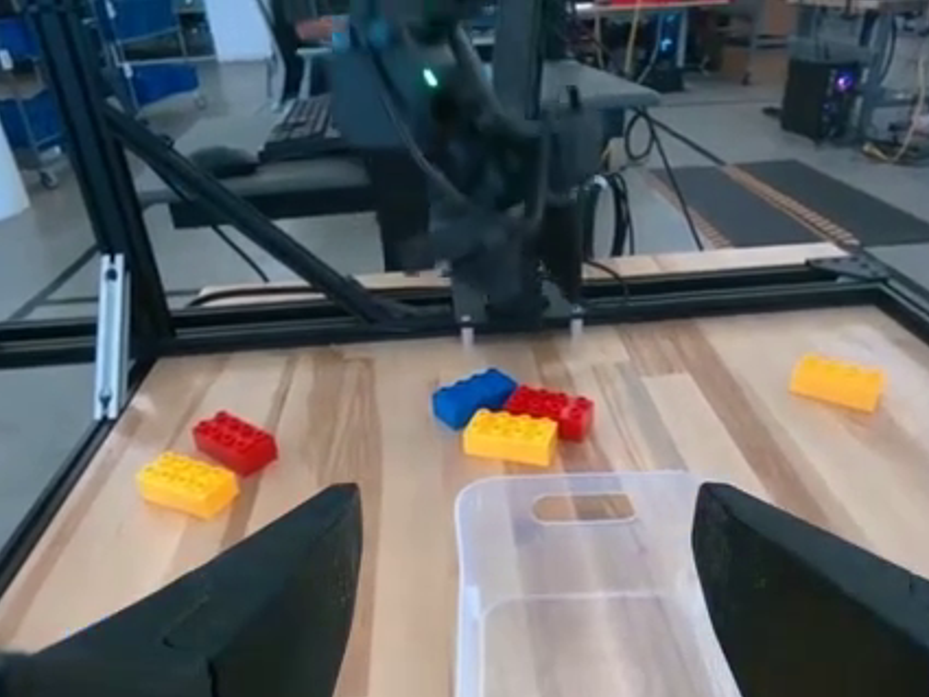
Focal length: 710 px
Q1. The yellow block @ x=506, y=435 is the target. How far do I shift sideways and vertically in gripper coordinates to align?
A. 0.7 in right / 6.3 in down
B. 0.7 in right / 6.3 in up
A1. A

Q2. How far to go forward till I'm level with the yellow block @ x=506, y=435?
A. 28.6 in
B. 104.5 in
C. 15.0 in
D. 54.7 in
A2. C

